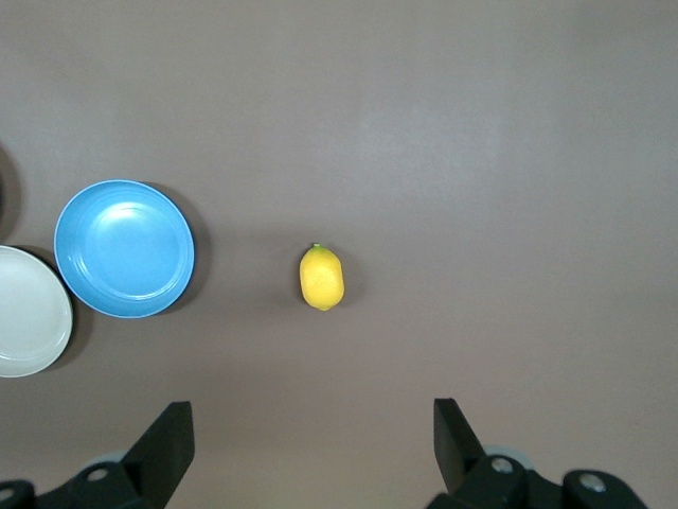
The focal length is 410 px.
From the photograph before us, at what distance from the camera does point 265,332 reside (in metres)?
0.623

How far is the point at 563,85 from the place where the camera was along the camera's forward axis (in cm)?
55.8

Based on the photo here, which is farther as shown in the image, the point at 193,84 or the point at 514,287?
the point at 514,287

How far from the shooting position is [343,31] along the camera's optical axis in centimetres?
55.1

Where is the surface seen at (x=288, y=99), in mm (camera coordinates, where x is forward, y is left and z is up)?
(567, 73, 217)

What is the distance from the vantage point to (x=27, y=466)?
665 millimetres

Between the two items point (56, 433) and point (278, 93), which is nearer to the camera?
point (278, 93)

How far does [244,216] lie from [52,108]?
1.006 feet

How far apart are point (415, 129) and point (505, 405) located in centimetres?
44.3

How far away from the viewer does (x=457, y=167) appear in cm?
57.9

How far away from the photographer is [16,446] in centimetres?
66.0

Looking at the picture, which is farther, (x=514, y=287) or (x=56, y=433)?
(x=56, y=433)

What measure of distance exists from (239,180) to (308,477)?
1.587 feet

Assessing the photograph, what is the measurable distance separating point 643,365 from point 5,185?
0.990 metres

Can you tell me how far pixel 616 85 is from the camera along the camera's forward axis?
0.557 metres

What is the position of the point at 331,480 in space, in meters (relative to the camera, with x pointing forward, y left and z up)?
(0.664, 0.017, -0.366)

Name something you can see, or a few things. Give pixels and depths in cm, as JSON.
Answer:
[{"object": "lemon", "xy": [323, 276], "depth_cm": 54.4}, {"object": "blue plate", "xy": [123, 247], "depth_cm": 59.4}, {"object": "beige-pink plate", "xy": [27, 310], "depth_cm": 60.7}]

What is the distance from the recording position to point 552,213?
58.8 centimetres
